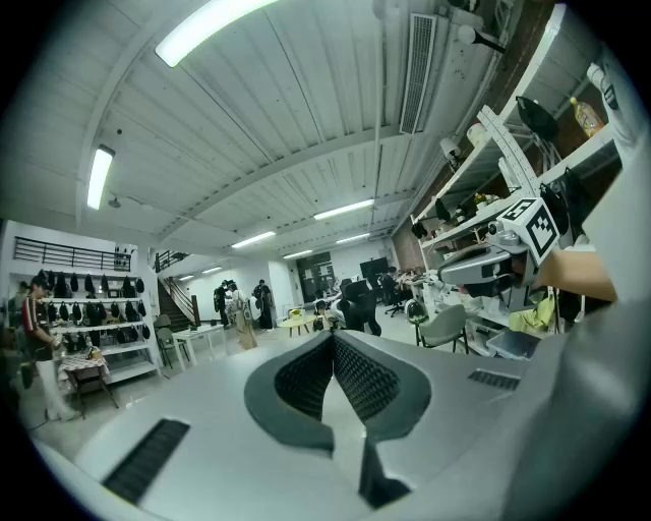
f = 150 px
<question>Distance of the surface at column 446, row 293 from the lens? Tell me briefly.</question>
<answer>Around 1.7 m.</answer>
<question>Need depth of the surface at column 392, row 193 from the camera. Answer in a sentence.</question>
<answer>I'd say 3.4 m.</answer>
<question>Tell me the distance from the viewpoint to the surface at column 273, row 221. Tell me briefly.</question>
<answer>About 3.6 m from the camera.</answer>
